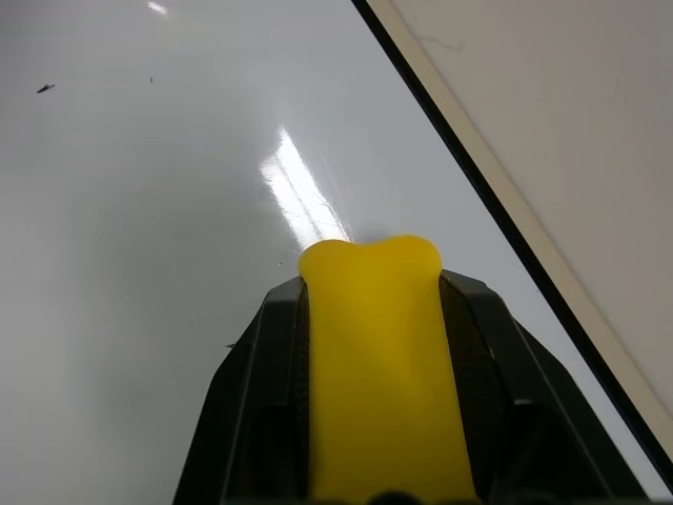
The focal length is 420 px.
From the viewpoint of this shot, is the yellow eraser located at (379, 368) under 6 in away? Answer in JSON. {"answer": true}
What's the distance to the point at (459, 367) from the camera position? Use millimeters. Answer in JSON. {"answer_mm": 78}
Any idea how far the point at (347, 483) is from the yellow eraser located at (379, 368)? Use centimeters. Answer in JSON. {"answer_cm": 2.1}
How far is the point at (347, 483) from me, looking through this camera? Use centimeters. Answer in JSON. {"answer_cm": 7.0}
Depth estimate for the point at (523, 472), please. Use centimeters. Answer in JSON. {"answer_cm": 6.5}
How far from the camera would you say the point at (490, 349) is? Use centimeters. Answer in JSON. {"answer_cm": 6.6}
